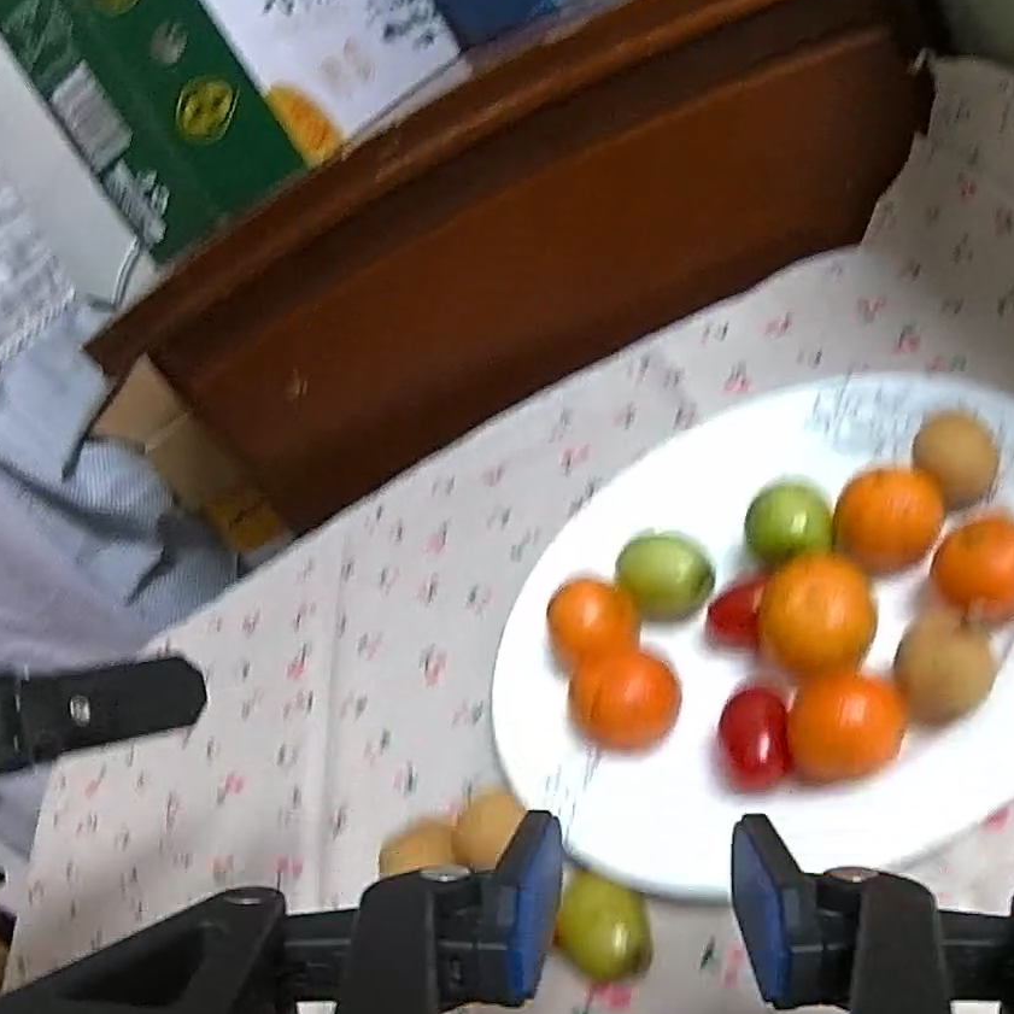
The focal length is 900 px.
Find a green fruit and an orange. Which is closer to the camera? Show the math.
Green fruit: pixel (666, 570), depth ≈ 28.6 cm
Orange: pixel (888, 522), depth ≈ 25.6 cm
Depths: 25.6 < 28.6
Closer: orange
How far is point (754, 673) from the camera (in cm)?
26.8
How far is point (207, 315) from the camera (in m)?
0.428
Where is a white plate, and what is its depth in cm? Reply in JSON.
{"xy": [646, 821], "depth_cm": 24.1}
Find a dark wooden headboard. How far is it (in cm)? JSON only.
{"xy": [639, 157], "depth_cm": 39.3}
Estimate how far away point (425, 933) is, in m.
0.084
